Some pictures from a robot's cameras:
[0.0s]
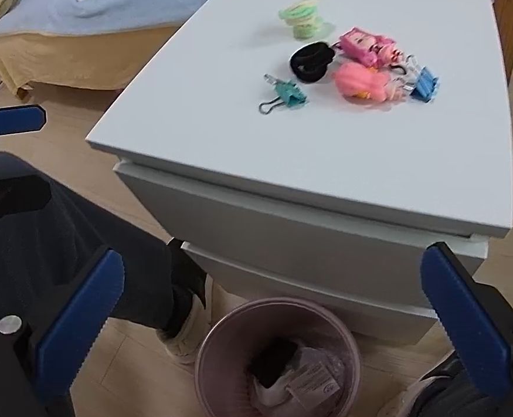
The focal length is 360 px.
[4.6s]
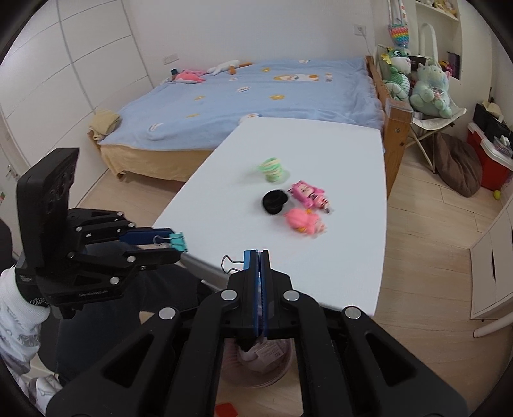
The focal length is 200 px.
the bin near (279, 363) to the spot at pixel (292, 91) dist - 110.1 centimetres.
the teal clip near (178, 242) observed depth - 18.4 centimetres.
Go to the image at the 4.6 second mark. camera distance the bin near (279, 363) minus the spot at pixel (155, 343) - 41.0 centimetres.
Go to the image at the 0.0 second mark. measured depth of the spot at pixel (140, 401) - 63.7 centimetres.
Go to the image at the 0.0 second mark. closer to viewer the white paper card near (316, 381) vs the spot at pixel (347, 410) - The spot at pixel (347, 410).
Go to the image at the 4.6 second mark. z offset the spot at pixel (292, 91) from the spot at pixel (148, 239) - 64.3 centimetres.
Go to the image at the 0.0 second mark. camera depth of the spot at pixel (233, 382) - 52.9 centimetres.
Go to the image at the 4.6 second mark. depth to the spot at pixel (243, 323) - 6.7 centimetres.
